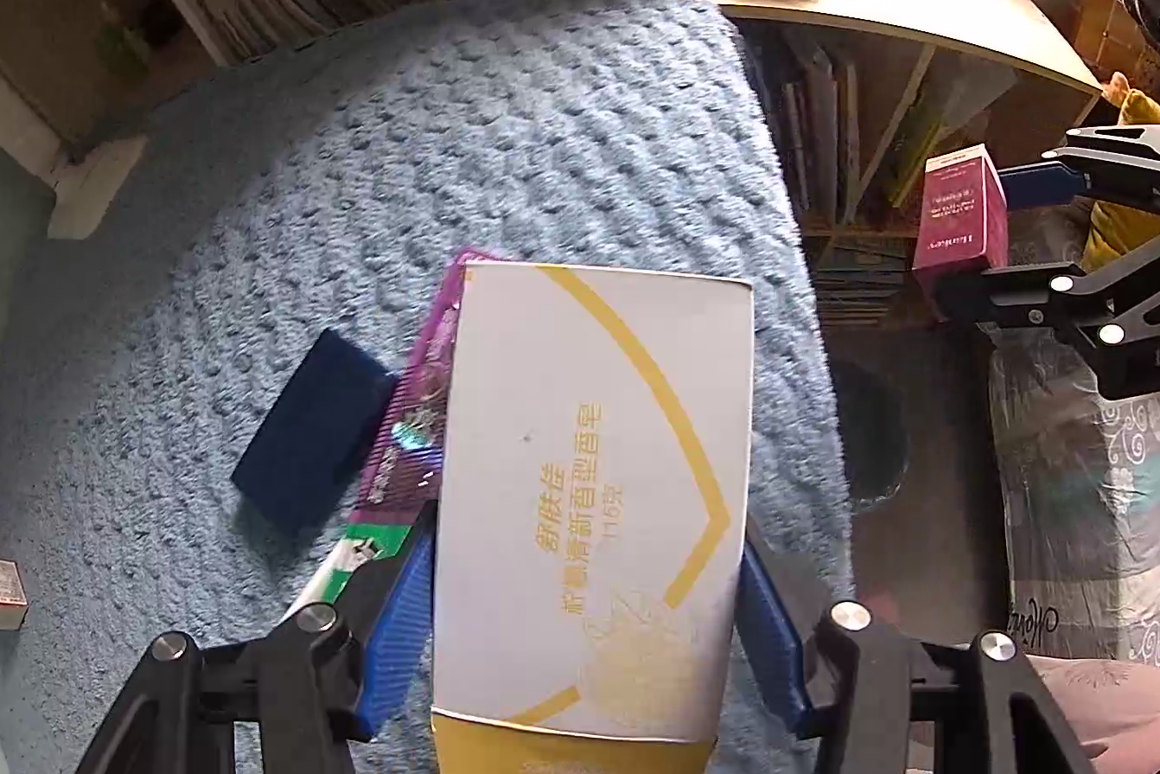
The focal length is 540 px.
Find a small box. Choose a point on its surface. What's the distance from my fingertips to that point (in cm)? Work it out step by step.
Where the fingertips would meet: at (582, 534), depth ≈ 13.1 cm
Small box: at (598, 404), depth ≈ 10.9 cm
Ahead = object depth - fingertip depth = 10.9 - 13.1 = -2.2 cm
Right of the fingertips ≈ 0.3 cm
Down from the fingertips ≈ -3.3 cm
Distance = sqrt(ahead^2 + right^2 + down^2) = sqrt((-2.2)^2 + 0.3^2 + (-3.3)^2) = 4.0 cm
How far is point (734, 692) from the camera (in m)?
0.20
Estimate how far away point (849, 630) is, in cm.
7.4
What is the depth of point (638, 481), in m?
0.11
